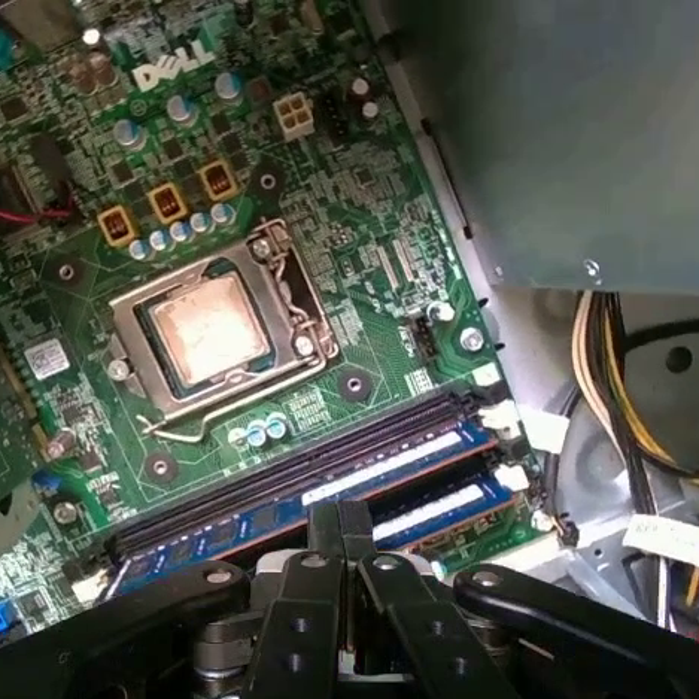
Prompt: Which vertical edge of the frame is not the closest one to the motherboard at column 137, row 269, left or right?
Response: right

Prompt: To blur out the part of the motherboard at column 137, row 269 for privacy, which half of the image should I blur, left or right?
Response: left

